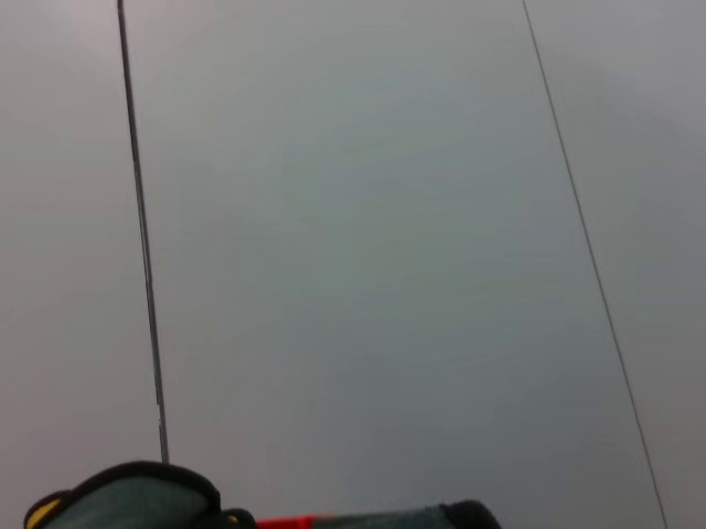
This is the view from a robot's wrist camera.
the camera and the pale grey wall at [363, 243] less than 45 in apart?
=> Yep.
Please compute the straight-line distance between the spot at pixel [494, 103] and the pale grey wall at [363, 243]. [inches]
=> 6.8
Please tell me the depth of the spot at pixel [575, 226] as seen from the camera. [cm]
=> 56.1
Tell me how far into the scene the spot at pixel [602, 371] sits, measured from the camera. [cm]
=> 54.6
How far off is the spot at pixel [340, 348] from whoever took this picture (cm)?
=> 48.5
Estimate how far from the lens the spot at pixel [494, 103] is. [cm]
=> 56.3
